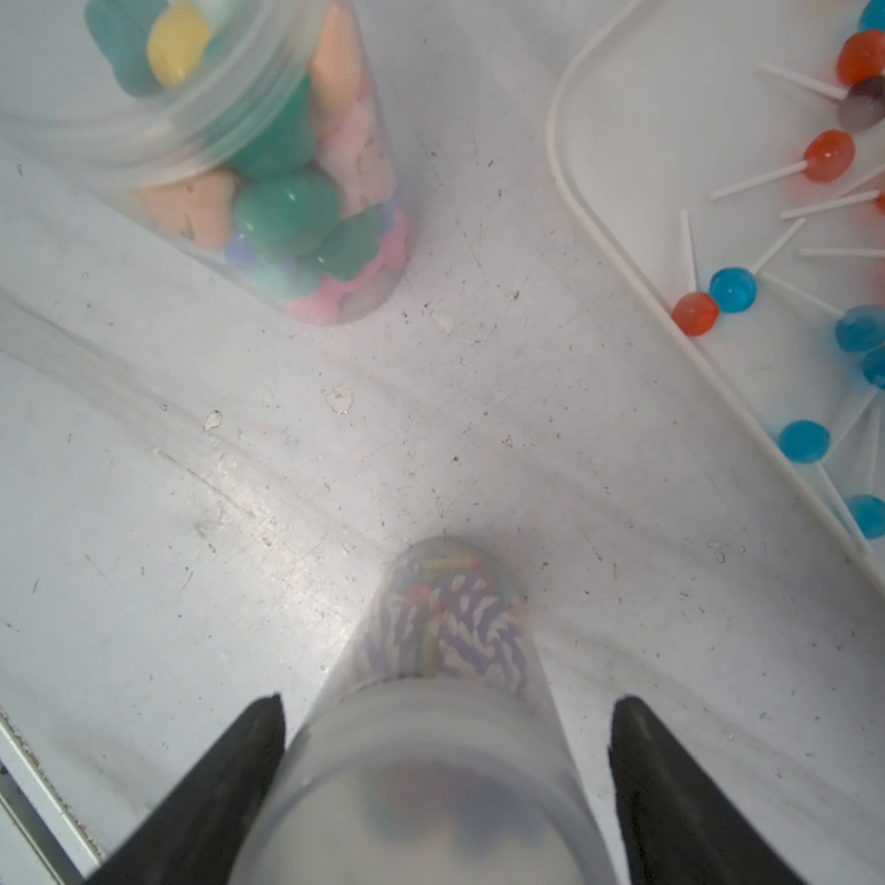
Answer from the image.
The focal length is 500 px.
Input: Say whether I should move up or down, in my camera's view, to point at the white tray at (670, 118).
[a] up [b] down
Output: a
Input: Tell me the sideways offset of the white tray relative to the end effector.
[a] 7.6 cm to the left [b] 7.6 cm to the right
Output: b
Input: Is the white tray still farther away than 30 cm along the line the tool tip is pointing?
[a] Yes [b] No
Output: b
